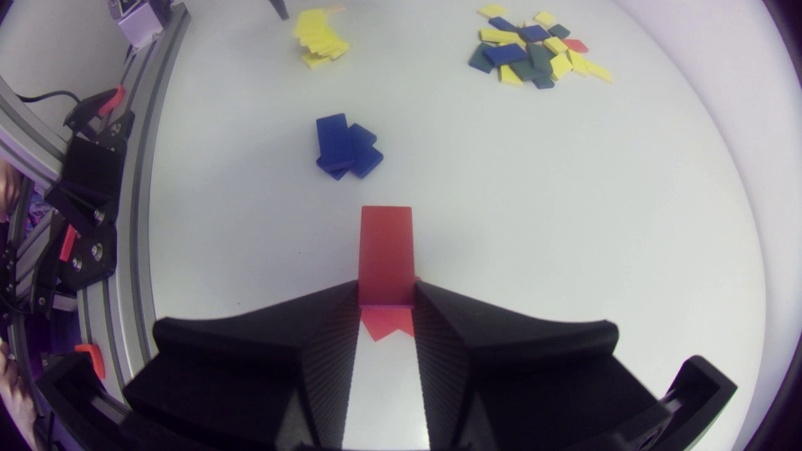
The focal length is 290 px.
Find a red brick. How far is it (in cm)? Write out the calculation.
Pixel: (385, 243)
Edges: (359, 256), (413, 256)
Apparent span = 413 - 359 = 54 px
Physical span ~ 2.4 cm
Distance from the camera = focal length * physical span / apparent span = 290 * 2.4 / 54 = 12.9 cm
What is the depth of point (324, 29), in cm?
20.5
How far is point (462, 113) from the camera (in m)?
0.214
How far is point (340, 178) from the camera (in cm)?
19.3
